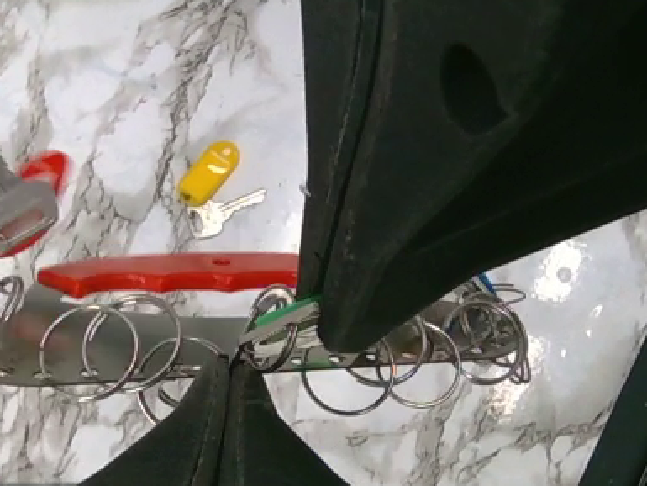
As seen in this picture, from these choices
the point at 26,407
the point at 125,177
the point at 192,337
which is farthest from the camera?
the point at 125,177

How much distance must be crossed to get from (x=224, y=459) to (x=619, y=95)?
0.232ft

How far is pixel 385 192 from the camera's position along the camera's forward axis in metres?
0.09

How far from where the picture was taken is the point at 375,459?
38.1 centimetres

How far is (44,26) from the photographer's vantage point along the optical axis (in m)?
0.44

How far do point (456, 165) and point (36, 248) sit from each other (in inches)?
15.33

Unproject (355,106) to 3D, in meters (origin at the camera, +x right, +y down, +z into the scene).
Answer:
(0.004, -0.017, 0.084)

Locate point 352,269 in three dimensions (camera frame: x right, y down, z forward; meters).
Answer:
(0.004, 0.004, 0.103)

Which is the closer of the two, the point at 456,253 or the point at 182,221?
the point at 456,253

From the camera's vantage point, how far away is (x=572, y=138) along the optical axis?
9.2cm

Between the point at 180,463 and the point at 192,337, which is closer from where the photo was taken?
the point at 180,463

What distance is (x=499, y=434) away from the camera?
38.7 centimetres

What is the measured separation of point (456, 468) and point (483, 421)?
3.2 cm

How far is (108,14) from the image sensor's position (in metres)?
0.44

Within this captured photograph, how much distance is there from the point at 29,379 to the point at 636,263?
0.37 metres

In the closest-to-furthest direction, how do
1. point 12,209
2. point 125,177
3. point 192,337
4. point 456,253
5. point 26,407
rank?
1. point 456,253
2. point 192,337
3. point 12,209
4. point 26,407
5. point 125,177

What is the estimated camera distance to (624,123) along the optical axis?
90 millimetres

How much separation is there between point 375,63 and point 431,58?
0.047ft

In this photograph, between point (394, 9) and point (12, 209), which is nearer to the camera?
point (394, 9)

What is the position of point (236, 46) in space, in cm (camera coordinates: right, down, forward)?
(-5.8, -12.9, 44.0)

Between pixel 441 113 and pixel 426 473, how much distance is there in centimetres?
34.9

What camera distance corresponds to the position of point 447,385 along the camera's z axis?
39.2 cm

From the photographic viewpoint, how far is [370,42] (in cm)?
7.6
